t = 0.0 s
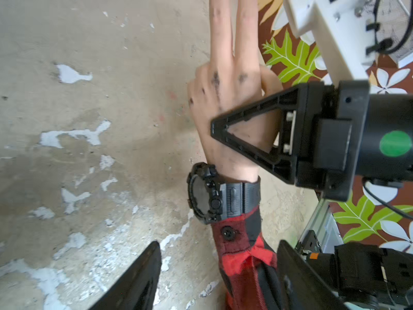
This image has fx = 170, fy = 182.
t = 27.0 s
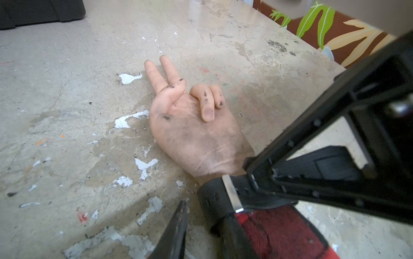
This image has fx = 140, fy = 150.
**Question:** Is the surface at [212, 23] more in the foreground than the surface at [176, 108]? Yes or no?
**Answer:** no

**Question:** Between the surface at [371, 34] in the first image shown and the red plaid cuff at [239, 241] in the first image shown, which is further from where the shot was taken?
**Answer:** the red plaid cuff at [239, 241] in the first image shown

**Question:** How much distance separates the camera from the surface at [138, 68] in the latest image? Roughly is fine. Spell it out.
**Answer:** twenty-two centimetres

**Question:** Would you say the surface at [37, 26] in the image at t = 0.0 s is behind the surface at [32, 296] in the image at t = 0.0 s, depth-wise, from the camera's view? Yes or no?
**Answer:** yes

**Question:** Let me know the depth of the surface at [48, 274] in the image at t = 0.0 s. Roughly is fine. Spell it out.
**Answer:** sixteen centimetres

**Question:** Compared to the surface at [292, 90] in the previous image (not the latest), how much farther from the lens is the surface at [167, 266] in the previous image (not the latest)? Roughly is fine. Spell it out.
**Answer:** ten centimetres

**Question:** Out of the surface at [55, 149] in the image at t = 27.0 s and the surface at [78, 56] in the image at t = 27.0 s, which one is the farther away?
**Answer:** the surface at [78, 56] in the image at t = 27.0 s

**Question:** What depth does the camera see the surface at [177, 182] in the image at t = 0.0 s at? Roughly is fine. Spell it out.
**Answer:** twenty-five centimetres

